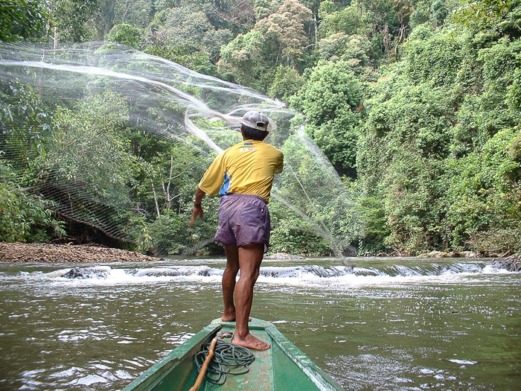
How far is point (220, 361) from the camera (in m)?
2.049
